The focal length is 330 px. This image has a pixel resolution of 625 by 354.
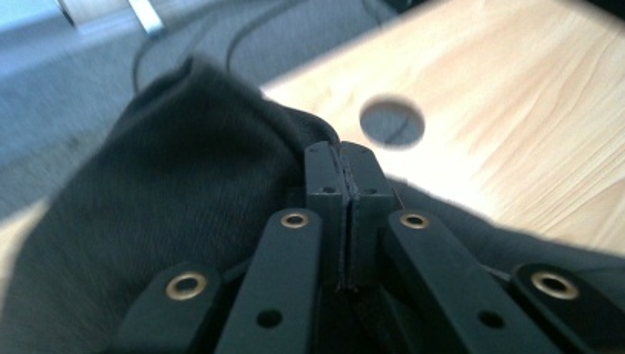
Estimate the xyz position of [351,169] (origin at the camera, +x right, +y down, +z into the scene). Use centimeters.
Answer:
(1.2, -0.2, 10.0)

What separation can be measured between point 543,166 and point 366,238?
19.9 centimetres

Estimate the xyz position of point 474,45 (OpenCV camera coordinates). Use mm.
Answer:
(137, -111, 278)

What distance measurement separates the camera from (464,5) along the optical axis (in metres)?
0.302

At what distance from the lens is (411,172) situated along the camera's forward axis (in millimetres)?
223

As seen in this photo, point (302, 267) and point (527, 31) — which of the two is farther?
point (527, 31)

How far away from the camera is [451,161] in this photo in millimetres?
226

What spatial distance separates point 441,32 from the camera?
0.285 metres

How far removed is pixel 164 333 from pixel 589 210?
0.836 ft

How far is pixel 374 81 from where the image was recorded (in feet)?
0.849

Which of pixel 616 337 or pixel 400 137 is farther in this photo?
pixel 400 137

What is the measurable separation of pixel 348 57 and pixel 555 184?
175 mm

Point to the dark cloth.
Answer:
[173, 213]

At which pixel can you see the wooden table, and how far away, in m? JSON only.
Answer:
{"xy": [527, 98], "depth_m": 0.251}

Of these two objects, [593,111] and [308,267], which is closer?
[308,267]

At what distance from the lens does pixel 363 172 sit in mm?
99

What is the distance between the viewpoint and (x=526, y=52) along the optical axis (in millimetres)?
274

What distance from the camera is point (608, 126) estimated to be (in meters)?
0.239

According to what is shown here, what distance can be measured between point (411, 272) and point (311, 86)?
21.4 cm
